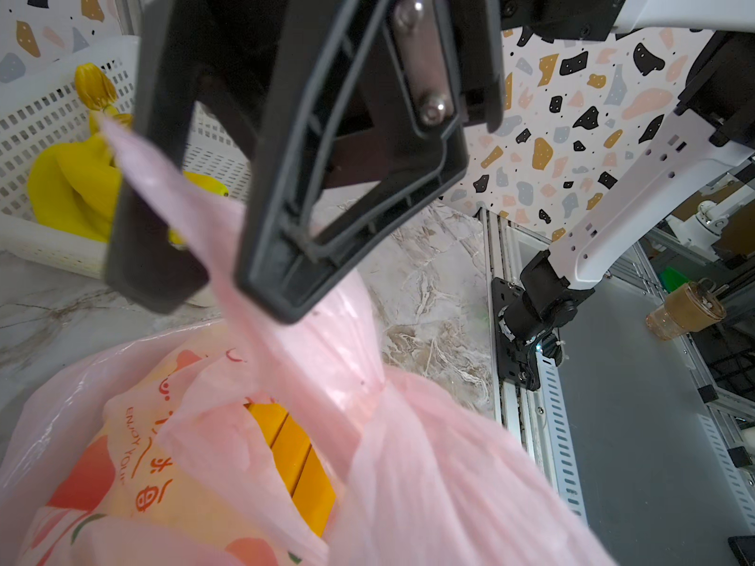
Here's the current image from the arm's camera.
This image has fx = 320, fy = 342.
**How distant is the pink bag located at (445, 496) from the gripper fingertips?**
1.4 inches

